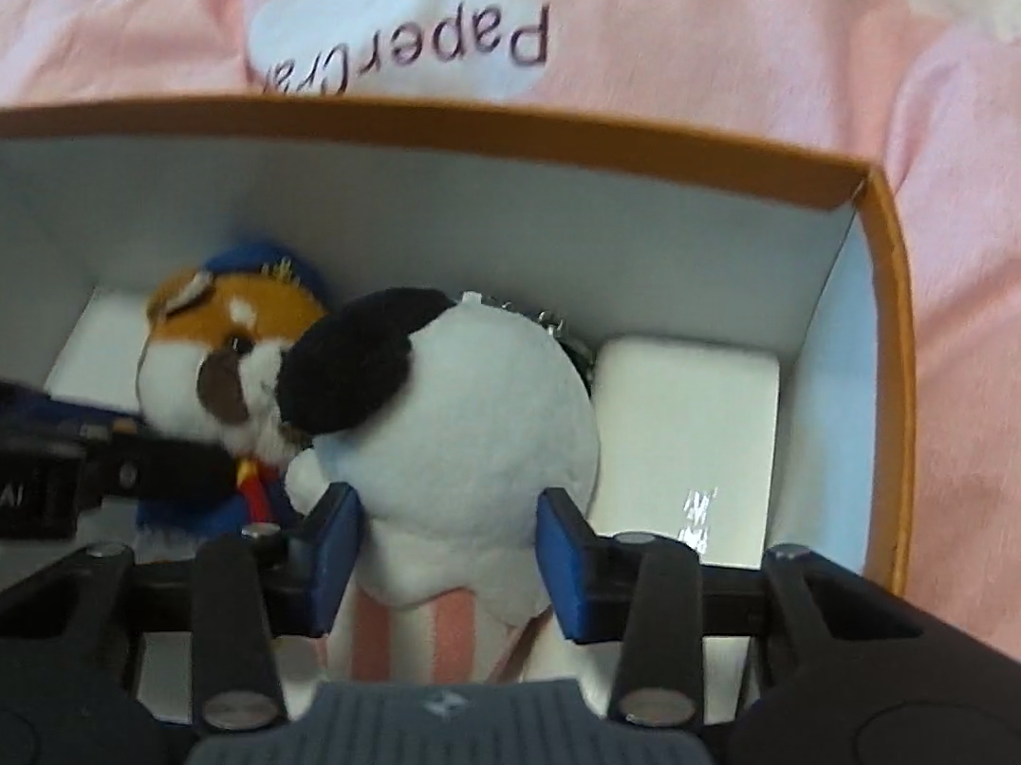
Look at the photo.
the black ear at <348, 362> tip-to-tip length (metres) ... 0.040
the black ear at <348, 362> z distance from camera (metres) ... 0.139
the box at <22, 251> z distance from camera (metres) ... 0.256
